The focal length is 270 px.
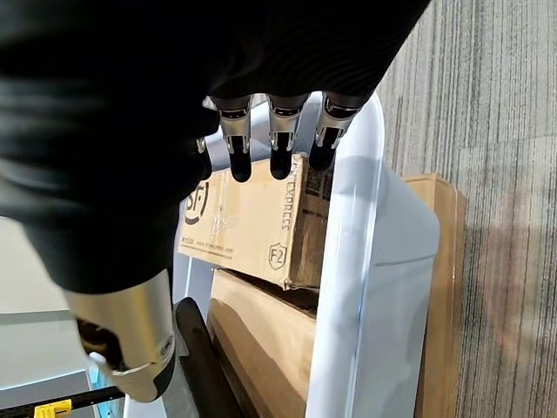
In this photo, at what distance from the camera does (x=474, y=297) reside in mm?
442

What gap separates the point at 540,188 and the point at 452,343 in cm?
25.9

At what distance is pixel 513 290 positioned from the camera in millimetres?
406

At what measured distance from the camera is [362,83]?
0.09 meters

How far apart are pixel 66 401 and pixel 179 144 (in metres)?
0.99

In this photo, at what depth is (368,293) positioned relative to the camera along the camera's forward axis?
0.17 meters

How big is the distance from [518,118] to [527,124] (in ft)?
0.05

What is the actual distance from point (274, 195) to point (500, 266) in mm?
389

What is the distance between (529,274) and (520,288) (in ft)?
0.08

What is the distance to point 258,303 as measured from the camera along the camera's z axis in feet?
1.10

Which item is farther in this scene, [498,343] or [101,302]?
[498,343]

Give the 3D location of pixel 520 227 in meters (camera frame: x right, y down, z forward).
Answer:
(0.378, 0.008, 0.405)

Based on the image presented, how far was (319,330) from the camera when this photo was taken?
0.17 m

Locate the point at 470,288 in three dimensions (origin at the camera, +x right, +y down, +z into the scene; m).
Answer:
(0.332, 0.108, 0.446)

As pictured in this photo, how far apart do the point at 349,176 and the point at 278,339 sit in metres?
0.21

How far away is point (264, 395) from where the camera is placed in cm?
30.7

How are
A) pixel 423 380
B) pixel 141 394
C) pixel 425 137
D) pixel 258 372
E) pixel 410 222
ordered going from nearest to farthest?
pixel 141 394 < pixel 410 222 < pixel 258 372 < pixel 423 380 < pixel 425 137

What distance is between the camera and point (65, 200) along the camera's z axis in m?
0.05

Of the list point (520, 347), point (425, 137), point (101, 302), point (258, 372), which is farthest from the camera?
point (425, 137)

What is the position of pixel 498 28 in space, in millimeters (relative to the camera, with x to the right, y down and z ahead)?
(363, -303, 421)

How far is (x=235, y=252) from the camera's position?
32.2 centimetres

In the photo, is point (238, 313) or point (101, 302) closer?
point (101, 302)

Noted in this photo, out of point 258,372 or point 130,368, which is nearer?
point 130,368
